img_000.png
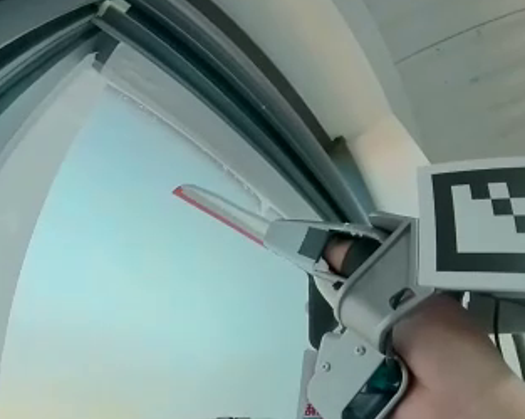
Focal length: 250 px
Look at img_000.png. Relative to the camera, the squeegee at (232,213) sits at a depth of 23.0cm.
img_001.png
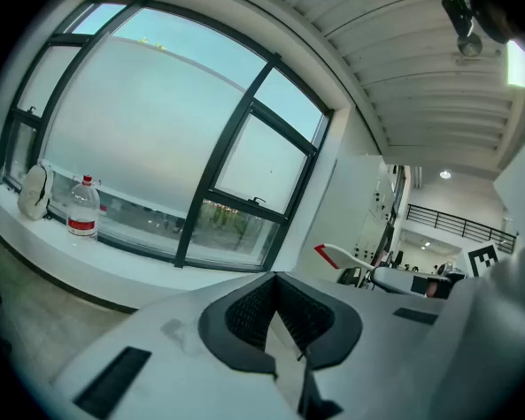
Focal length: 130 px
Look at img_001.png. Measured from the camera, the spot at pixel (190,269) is 106.6cm away.
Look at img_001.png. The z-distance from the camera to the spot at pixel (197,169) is 97.0cm.
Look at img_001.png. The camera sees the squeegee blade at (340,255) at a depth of 18.4cm.
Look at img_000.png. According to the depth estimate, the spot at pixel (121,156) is 23.1cm from the camera.
